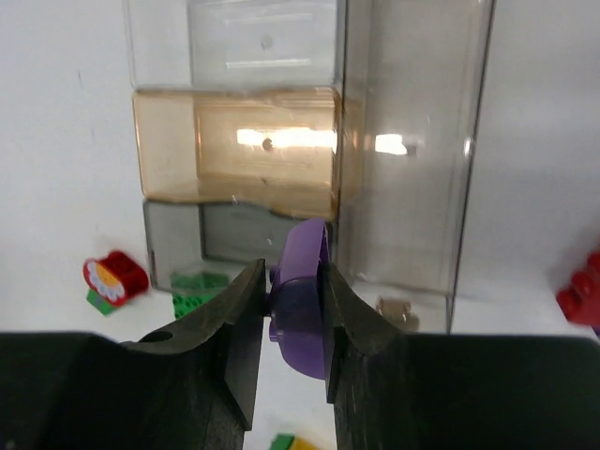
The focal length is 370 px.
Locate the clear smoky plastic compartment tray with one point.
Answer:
(412, 141)

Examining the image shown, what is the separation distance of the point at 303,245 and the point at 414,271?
0.552 feet

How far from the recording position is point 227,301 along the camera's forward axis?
0.098 meters

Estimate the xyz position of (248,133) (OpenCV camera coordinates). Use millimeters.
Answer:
(-51, -76, 315)

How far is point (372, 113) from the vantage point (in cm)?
27.5

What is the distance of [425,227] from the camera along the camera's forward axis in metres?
0.281

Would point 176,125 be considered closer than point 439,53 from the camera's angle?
No

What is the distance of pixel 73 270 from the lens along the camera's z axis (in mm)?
447

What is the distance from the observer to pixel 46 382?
0.102 ft

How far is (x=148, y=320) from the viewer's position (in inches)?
16.49

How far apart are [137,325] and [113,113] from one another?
23.8 centimetres

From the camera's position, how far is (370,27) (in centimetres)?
26.1

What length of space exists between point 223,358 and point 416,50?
0.250 metres

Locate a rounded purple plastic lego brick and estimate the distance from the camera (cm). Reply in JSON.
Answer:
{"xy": [302, 281], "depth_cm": 13.2}

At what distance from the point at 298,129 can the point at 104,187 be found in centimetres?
23.5

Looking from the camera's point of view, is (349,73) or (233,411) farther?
(349,73)

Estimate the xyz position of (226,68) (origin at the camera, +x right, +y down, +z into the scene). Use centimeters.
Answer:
(-6.9, -12.9, 30.9)

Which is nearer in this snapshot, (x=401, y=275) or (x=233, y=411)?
(x=233, y=411)

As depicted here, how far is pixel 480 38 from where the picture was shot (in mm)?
238
